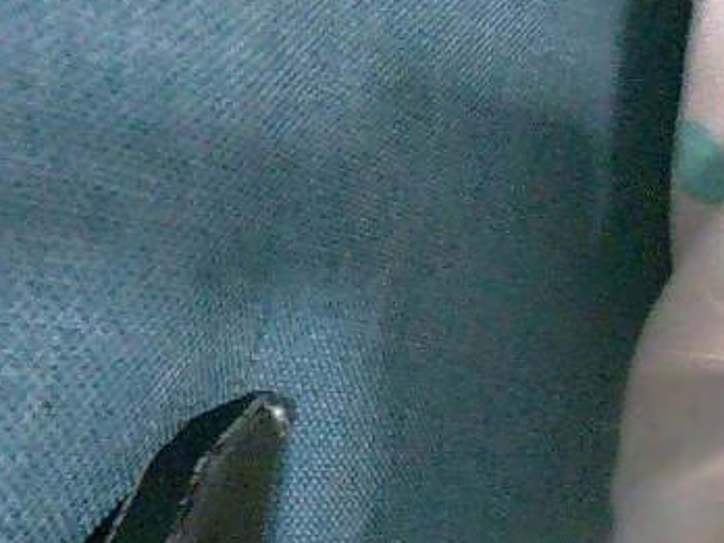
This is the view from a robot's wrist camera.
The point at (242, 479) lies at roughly 9.5 cm from the camera.
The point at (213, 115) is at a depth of 10.4 cm.
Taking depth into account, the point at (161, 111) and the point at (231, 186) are 1.3 cm apart.
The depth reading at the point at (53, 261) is 8.9 cm.
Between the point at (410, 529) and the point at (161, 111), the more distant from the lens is the point at (410, 529).
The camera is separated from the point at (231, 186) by 10.7 cm.
